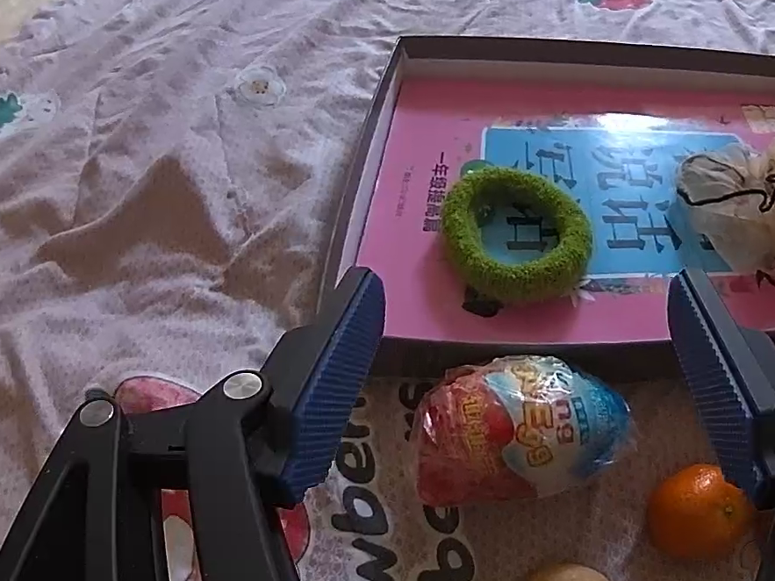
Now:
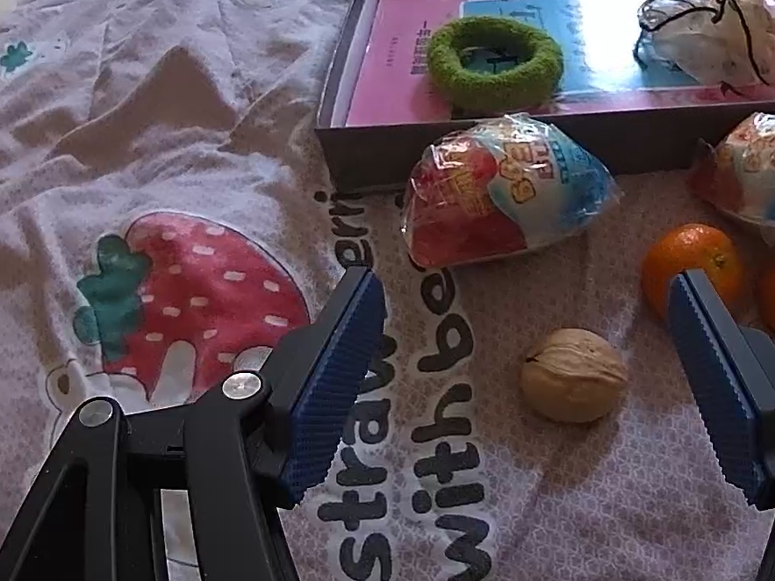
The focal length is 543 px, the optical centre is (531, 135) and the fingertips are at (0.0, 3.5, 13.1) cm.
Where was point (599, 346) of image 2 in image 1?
out of view
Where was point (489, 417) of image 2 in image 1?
out of view
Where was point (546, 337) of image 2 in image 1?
[547, 576]
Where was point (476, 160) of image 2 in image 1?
[492, 420]
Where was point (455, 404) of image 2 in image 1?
out of view
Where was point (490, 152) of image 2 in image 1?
[507, 413]
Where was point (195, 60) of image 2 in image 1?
[186, 176]
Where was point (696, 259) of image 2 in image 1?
[704, 513]
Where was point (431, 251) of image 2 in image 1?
[437, 491]
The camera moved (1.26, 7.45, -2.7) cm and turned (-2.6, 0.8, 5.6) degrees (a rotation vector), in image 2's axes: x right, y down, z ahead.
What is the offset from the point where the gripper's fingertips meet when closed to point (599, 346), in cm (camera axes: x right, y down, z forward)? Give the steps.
Match in image 1: out of view, so can't triangulate
Estimated depth ≈ 16.9 cm
Right of the camera ≈ 2.2 cm
Down from the camera ≈ 7.0 cm
Offset = (right, down, depth) - fingertips = (2.2, 7.0, 16.9) - (0.0, 3.5, 13.1) = (2.2, 3.5, 3.8) cm
Between the fingers? no
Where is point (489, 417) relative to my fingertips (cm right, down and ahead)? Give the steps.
Match in image 1: out of view, so can't triangulate
Estimated depth ≈ 16.3 cm
Right of the camera ≈ -1.4 cm
Down from the camera ≈ 9.4 cm
Offset = (right, down, depth) - fingertips = (-1.4, 9.4, 16.3) - (0.0, 3.5, 13.1) = (-1.4, 5.9, 3.2) cm
Between the fingers? no
